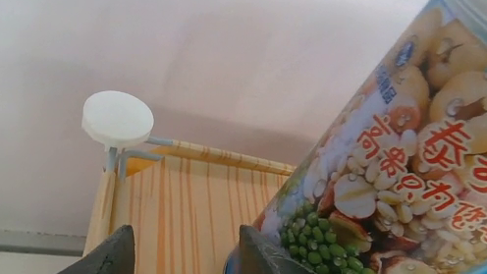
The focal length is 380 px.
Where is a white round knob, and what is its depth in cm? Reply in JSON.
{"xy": [117, 119], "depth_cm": 19.3}
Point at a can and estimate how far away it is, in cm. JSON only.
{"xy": [390, 209], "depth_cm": 9.7}
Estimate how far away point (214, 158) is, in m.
0.215
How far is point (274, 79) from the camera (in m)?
0.329
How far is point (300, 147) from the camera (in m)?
0.407
